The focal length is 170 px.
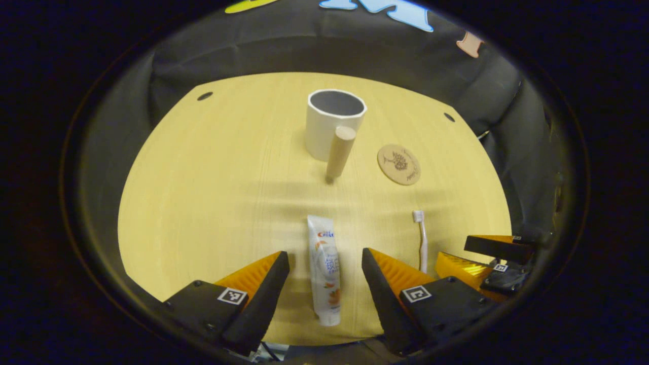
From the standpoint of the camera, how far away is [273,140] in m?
0.255

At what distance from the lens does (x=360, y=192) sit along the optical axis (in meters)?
0.225

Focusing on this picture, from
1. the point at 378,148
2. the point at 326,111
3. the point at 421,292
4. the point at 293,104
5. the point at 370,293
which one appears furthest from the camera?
the point at 293,104

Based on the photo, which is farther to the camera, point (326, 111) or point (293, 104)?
point (293, 104)

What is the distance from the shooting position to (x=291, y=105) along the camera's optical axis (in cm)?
31.2

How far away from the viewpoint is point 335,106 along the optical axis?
22.5cm

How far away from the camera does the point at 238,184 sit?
0.684ft

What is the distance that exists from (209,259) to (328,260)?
0.155m

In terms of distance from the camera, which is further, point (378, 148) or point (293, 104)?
point (293, 104)

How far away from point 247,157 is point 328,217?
16.1 centimetres

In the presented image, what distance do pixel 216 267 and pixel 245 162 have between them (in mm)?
179

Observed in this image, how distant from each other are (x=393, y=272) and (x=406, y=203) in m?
0.155

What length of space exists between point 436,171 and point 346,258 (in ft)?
0.853

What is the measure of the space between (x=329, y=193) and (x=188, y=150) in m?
0.286

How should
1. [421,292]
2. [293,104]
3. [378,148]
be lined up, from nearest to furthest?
[421,292] → [378,148] → [293,104]

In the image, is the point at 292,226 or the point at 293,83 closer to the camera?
the point at 292,226

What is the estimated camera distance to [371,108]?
0.343 metres

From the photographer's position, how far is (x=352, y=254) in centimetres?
18.2

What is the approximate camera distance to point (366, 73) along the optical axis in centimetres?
45.2

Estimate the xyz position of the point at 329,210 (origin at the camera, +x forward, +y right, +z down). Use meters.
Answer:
(0.207, 0.008, 0.036)

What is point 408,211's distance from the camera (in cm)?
21.9

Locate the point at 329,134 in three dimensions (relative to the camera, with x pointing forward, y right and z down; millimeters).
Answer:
(192, 7, -72)

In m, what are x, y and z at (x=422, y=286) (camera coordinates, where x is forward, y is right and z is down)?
(0.067, 0.060, 0.070)
